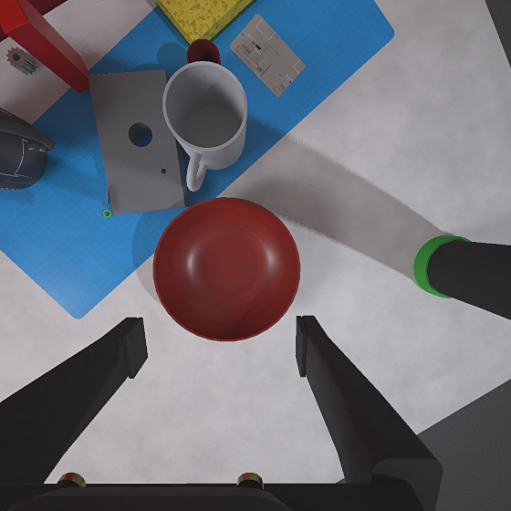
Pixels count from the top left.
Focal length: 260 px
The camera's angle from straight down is 9 degrees.
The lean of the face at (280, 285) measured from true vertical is 40 degrees.
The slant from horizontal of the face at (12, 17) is 0 degrees.
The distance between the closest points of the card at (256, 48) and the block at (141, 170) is 0.085 metres.
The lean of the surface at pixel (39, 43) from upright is 0 degrees.
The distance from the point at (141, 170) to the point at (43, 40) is 0.133 metres.
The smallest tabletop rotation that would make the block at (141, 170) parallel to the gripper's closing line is 85 degrees.
